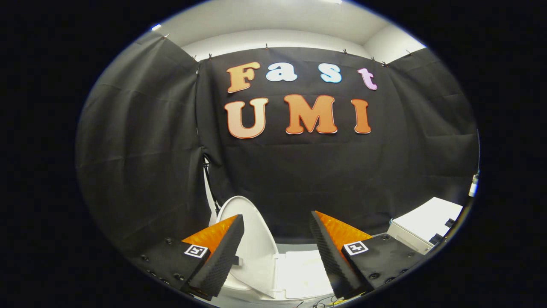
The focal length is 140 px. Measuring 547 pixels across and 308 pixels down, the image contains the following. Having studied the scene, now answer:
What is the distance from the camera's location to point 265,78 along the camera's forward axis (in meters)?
1.002

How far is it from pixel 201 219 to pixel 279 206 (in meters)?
0.748

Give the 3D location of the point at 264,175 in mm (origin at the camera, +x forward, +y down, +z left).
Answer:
(1167, 181, 112)

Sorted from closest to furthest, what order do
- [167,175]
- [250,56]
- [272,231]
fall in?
1. [167,175]
2. [250,56]
3. [272,231]

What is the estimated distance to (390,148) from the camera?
0.985 meters

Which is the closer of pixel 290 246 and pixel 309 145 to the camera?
pixel 309 145

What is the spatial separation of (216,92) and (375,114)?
1487 mm

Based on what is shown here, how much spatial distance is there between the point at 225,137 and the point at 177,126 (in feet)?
1.473

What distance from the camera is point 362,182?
107.4 centimetres

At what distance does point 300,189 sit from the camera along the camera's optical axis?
115.8 centimetres

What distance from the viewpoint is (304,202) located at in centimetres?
118.6

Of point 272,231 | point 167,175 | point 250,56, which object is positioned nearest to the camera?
point 167,175

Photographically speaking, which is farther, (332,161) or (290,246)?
(290,246)

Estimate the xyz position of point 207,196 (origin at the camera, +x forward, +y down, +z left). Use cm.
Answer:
(114.1, 43.7, 66.8)

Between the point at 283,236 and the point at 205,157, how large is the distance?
1294 millimetres

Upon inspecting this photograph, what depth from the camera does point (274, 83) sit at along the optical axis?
1004mm

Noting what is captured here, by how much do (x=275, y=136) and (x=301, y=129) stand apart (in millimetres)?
217

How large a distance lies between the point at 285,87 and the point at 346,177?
102.3 centimetres

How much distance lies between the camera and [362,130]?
39.25 inches

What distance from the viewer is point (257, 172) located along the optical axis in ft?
3.832

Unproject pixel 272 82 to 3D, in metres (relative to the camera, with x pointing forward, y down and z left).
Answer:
(1.004, -0.715, 0.039)

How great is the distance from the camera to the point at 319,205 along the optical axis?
1.170 metres

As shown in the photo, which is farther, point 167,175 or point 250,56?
point 250,56
